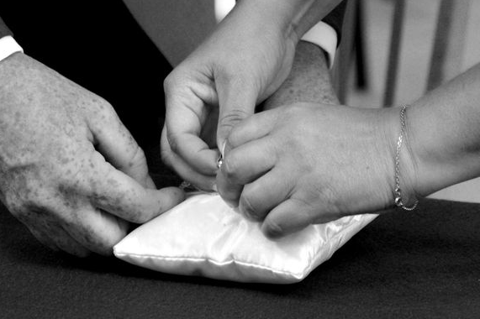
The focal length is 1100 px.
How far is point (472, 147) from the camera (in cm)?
62.6
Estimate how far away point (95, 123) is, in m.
0.706
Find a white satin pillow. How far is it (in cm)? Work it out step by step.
Pixel: (232, 243)
Opposite edges: (118, 243), (373, 218)
Span in pixels = √((373 − 118)² + (243 − 218)²) = 256 px
Real span ≈ 15.8 cm
Depth = focal length × real span / span in pixels = 1100 × 15.8 / 256 = 67.9 cm
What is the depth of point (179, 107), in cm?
76.4
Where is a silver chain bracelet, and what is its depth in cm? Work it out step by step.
Pixel: (397, 164)
Opposite edges: (401, 208), (402, 107)
Span in pixels = √((402 − 401)² + (208 − 107)²) = 101 px
Real span ≈ 6.0 cm
Depth = focal length × real span / span in pixels = 1100 × 6.0 / 101 = 65.3 cm
